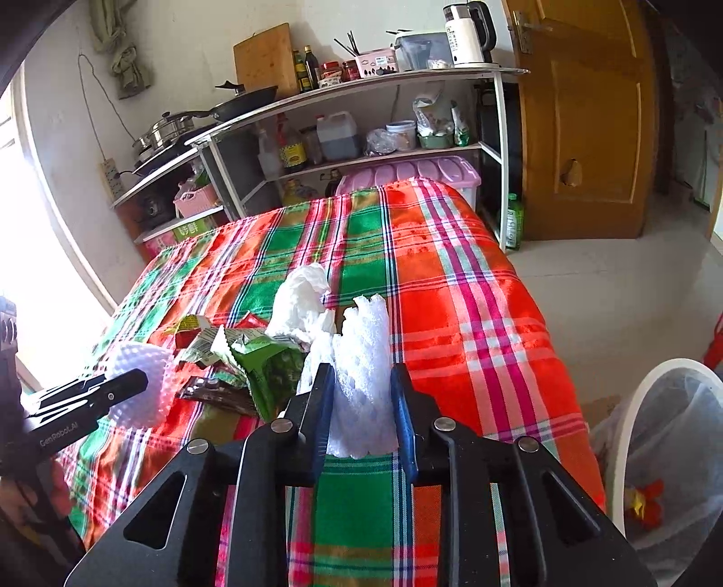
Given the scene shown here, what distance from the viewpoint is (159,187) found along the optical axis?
102.4cm

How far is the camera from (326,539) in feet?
0.352

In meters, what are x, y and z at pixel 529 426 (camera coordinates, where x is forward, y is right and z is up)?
(0.127, 0.098, -0.071)

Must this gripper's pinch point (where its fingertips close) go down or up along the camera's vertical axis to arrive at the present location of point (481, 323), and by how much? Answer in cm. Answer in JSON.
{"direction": "up", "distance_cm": 2.2}

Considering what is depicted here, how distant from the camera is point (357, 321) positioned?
12.9 centimetres

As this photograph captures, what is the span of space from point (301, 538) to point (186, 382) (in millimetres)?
168

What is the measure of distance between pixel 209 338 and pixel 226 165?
1004 millimetres

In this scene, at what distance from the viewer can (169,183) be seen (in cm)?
101.1

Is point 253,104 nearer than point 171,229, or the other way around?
point 253,104

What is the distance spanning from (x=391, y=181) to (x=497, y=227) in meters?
0.479

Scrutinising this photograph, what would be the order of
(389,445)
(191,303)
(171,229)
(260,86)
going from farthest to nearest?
(171,229) > (260,86) > (191,303) > (389,445)

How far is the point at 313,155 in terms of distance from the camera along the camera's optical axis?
111.6cm

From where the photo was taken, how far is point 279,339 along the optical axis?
0.184 metres

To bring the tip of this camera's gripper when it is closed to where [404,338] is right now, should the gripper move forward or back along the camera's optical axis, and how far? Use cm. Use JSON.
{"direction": "forward", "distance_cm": 6.6}

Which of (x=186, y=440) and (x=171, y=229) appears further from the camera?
(x=171, y=229)

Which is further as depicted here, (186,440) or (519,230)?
(519,230)

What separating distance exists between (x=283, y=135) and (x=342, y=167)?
1.018 ft

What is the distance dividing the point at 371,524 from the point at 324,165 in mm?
1239

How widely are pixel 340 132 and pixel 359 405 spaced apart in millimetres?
1177

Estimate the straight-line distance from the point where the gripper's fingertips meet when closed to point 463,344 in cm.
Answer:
8.7

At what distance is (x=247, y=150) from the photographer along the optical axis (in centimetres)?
104.7

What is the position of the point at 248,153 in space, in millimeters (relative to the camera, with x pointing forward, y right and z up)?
(1055, -502, 678)

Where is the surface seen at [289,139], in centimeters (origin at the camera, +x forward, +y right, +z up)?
(104.1, -30.6, 72.1)

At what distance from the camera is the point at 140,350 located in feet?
0.579

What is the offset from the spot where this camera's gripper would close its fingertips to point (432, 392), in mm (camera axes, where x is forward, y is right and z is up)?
(31, 43, -18)

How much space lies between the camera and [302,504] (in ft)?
0.410

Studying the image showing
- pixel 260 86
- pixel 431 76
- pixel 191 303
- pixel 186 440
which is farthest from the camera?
pixel 260 86
